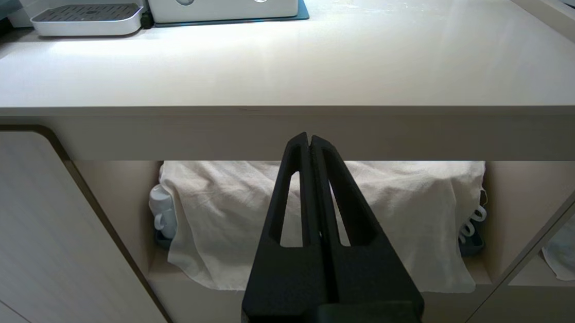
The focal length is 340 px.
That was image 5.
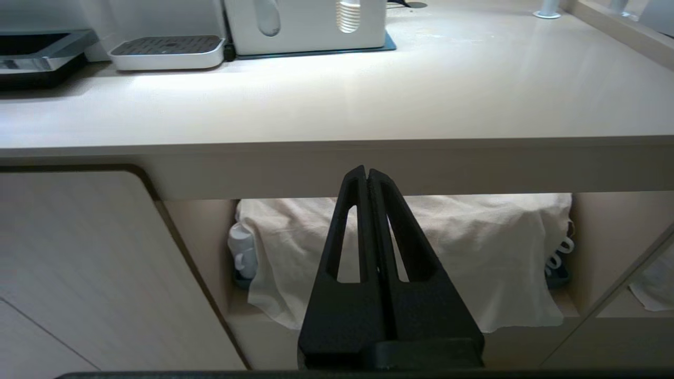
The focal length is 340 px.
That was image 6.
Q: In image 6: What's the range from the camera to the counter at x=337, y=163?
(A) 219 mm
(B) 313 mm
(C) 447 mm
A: C
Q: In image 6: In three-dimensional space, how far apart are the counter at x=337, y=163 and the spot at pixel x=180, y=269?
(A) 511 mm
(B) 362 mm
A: B
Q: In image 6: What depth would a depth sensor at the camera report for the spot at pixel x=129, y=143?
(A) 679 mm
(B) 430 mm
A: B
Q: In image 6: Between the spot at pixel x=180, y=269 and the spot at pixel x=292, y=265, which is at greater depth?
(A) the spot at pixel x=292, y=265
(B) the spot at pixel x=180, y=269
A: A
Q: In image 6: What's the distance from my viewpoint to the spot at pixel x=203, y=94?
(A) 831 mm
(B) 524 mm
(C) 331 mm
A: B
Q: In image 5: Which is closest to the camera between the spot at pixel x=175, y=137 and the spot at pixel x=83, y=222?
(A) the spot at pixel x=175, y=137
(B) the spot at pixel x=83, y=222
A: A
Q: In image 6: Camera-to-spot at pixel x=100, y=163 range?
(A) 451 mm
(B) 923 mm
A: A
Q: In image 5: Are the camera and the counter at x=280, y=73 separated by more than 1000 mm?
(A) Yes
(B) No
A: B
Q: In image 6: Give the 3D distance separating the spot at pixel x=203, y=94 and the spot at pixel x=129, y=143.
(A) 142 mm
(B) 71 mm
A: A
